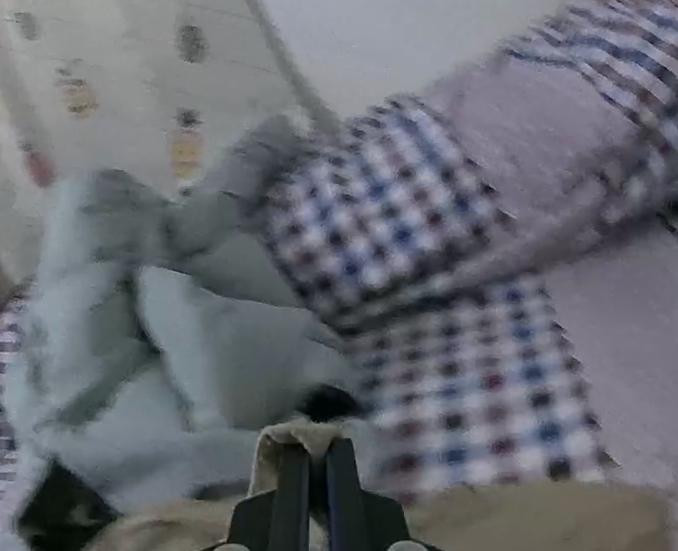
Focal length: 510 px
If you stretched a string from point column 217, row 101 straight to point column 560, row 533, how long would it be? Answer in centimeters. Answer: Approximately 111.0 cm.
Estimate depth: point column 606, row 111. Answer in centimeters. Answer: Estimated at 62.4 cm.
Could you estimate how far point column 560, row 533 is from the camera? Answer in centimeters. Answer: The camera is 35.0 cm from point column 560, row 533.
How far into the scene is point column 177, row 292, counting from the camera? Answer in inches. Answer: 22.7 in or so.
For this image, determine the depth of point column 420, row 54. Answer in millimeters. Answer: It's about 1059 mm away.
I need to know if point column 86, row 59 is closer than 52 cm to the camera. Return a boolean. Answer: False
